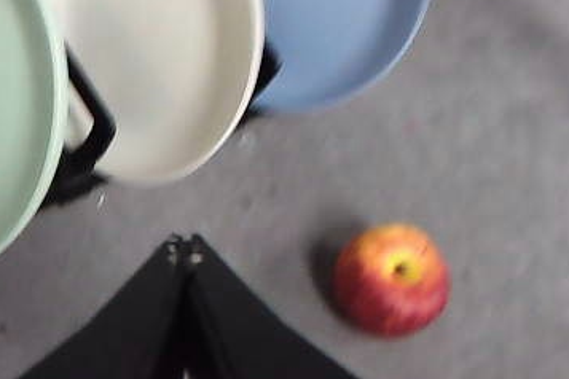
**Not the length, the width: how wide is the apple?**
It measures about 7.7 cm.

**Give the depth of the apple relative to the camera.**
The camera is 48.1 cm from the apple.

